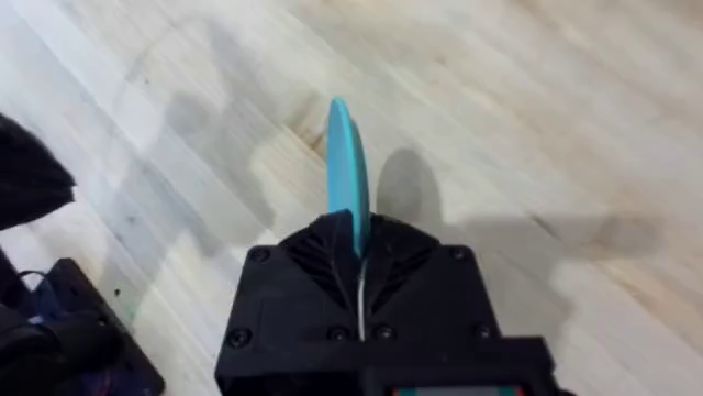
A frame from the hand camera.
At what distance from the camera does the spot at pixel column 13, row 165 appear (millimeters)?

Approx. 197 millimeters.

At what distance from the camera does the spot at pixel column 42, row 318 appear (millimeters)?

Approx. 464 millimeters.

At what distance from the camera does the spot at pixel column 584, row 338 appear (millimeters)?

Approx. 333 millimeters.

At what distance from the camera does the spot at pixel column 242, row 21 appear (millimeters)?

Approx. 444 millimeters.

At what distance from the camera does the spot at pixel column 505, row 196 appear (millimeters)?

Approx. 357 millimeters.

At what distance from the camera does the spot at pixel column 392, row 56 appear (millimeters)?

Approx. 394 millimeters.

